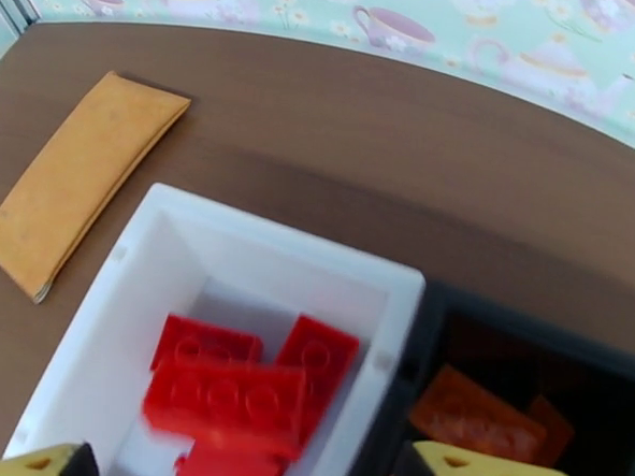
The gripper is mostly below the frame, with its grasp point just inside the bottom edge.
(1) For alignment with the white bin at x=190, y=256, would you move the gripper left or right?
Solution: left
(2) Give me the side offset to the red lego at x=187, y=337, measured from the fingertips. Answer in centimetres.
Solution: 3.6 cm left
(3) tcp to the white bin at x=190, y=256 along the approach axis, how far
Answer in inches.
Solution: 5.3 in
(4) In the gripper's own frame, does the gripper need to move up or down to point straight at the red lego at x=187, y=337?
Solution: down
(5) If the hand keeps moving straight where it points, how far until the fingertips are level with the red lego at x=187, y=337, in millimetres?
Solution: 113 mm
